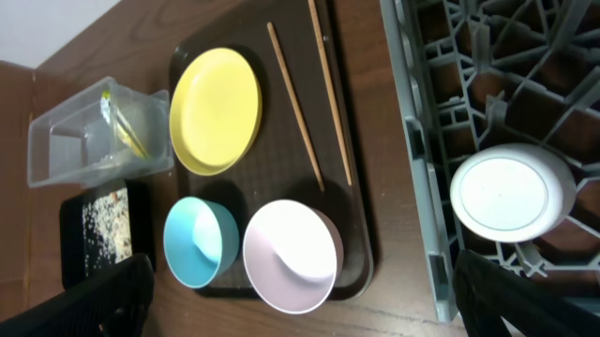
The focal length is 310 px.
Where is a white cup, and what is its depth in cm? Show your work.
Position in the image: (513, 182)
Opposite edges: (512, 144), (512, 241)
Size in pixels = 241 - 144 = 97 px
True size ≈ 5.8 cm
Depth = focal length × true size / size in pixels = 310 × 5.8 / 97 = 18.5 cm
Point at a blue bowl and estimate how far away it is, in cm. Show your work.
Position in the image: (201, 241)
Opposite edges: (201, 199), (201, 286)
Size in pixels = 286 - 199 = 87 px
True size ≈ 11.7 cm
Depth = focal length × true size / size in pixels = 310 × 11.7 / 87 = 41.7 cm
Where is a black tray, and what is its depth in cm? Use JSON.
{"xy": [272, 176], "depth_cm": 39.7}
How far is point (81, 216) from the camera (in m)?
0.667
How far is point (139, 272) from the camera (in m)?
0.088
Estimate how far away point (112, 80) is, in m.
0.442
